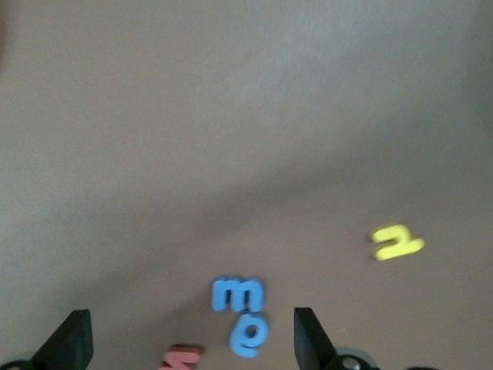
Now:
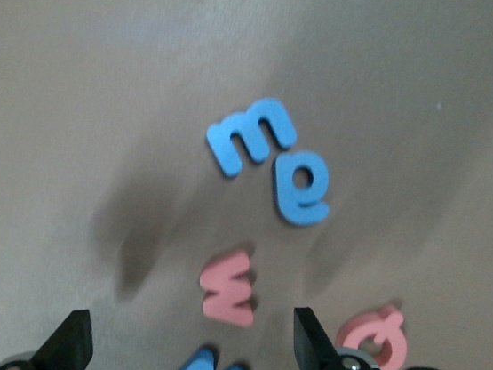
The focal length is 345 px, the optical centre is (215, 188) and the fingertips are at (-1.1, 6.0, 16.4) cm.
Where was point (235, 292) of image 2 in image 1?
out of view
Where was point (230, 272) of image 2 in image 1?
[184, 359]
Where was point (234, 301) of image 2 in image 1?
out of view
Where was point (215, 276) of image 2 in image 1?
[175, 356]
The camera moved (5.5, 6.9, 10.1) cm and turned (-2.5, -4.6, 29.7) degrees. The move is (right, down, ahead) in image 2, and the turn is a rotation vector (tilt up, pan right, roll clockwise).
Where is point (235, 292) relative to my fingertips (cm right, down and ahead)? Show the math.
Match in image 1: out of view, so can't triangulate
Depth: about 16.7 cm
Right of the camera = (x - centre x) * depth / focal length = (235 - 215) * 16.7 / 345 = 1.0 cm
Down from the camera = (y - centre y) * depth / focal length = (292 - 188) * 16.7 / 345 = 5.0 cm
From the fingertips = (right, down, depth) - fingertips = (1.0, 5.0, 16.7) - (-1.1, 6.0, 16.4) = (2.1, -1.0, 0.3) cm
Between the fingers? maybe
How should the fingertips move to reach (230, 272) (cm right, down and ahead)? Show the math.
Match in image 1: (184, 359)
Lens distortion: small
With the camera's turn undone = (184, 359) rotated by (2.5, 4.6, -29.7) degrees = (295, 328)
Disparity in x = 295 - 230 = 65 px
Pixels from centre = 295 - 215 = 80 px
Depth = (focal length * move right - pixels from centre * move ahead) / disparity = (345 * 5.5 - 80 * 10.1) / 65 = (1897.5 - 808) / 65 = 1089.5 / 65 = 16.8 cm
Right of the camera = (x - centre x) * depth / focal length = (230 - 215) * 16.8 / 345 = 0.7 cm
Down from the camera = (y - centre y) * depth / focal length = (272 - 188) * 16.8 / 345 = 4.1 cm
From the fingertips = (right, down, depth) - fingertips = (0.7, 4.1, 16.8) - (-1.1, 6.0, 16.4) = (1.8, -1.9, 0.4) cm
Between the fingers? maybe
